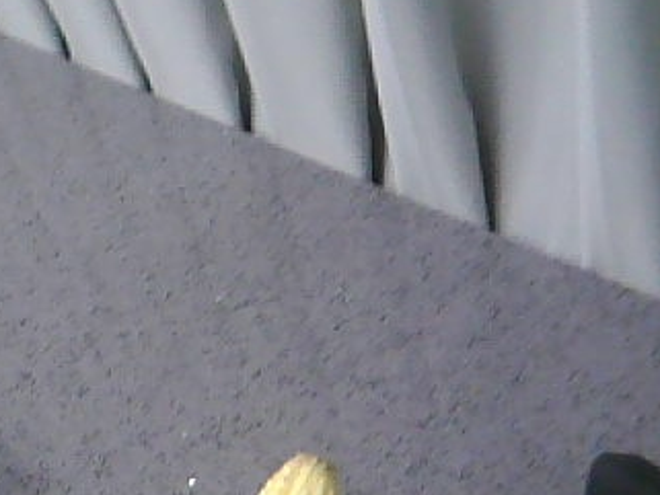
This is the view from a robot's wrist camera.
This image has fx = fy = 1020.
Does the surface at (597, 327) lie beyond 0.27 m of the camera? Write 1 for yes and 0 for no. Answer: 1
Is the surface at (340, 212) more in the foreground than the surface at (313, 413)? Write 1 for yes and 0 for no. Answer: 0
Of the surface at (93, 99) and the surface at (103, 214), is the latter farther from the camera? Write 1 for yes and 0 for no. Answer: 0
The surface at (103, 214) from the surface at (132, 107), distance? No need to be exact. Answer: 0.14 m
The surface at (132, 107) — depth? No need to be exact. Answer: 0.79 m
